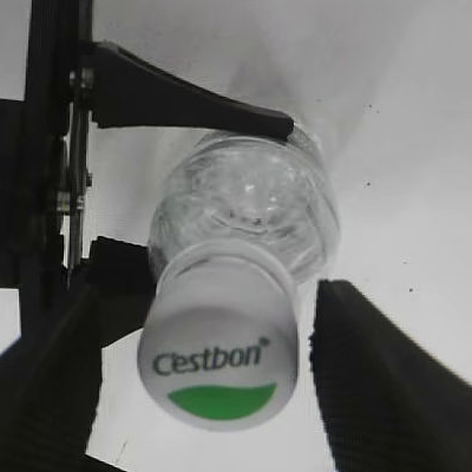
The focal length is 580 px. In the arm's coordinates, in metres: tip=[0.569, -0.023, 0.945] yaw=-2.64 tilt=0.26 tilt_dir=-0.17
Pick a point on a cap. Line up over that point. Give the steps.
Cap: at (217, 346)
Where the gripper would land: (208, 326)
Error right in the picture ≈ 0.005 m
Error up in the picture ≈ 0.003 m
Picture right, in the arm's axes = (cos(yaw), sin(yaw)) = (cos(-2.64), sin(-2.64)) = (-0.877, -0.481)
Picture up, in the arm's axes = (-sin(yaw), cos(yaw)) = (0.481, -0.877)
Move = error right × picture right + error up × picture up = 0.005 × (-0.877, -0.481) + 0.003 × (0.481, -0.877) = (-0.003, -0.005) m
New position = tip + move = (0.569, -0.023) + (-0.003, -0.005) = (0.566, -0.028) m
Distance to move = √((-0.003)² + (-0.005)²) = 0.006 m
Lined up before the move (within 0.02 m)? 0.006 < 0.02, so yes
